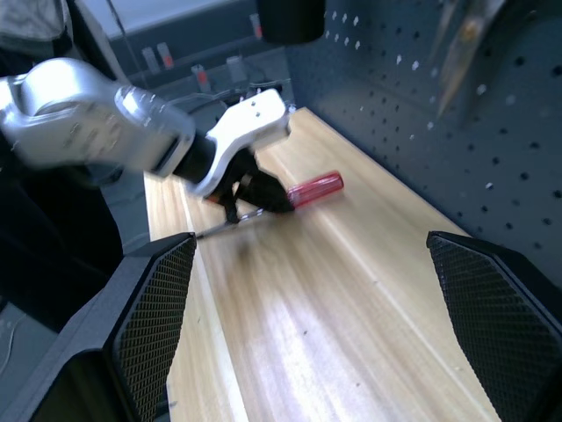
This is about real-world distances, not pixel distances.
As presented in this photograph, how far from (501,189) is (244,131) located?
0.739 ft

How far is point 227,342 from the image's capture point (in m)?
0.308

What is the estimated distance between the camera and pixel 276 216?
0.419 metres

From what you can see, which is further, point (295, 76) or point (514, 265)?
point (295, 76)

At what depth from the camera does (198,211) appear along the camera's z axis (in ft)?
1.538

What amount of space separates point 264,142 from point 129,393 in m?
0.294

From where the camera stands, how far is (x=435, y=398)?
240 millimetres

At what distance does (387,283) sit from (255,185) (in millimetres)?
163

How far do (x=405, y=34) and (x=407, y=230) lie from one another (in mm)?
186

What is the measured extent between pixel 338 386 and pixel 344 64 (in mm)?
367

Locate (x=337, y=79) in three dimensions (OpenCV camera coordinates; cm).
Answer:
(8.1, -18.0, 47.2)

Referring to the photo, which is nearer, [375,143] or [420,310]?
[420,310]

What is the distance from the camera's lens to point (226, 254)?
15.46 inches

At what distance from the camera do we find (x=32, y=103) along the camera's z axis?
22.8cm

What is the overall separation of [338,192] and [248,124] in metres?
0.155

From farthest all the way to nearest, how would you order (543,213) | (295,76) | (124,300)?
(295,76), (543,213), (124,300)

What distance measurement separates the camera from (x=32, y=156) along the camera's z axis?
0.241m

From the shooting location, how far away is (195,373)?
29.3cm

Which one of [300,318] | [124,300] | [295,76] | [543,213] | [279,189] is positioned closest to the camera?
[124,300]

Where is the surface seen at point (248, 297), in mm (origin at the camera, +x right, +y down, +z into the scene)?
(-30, 86, 342)

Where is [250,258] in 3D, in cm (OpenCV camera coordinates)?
(-3.1, 5.2, 38.0)

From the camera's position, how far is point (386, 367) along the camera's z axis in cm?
26.3
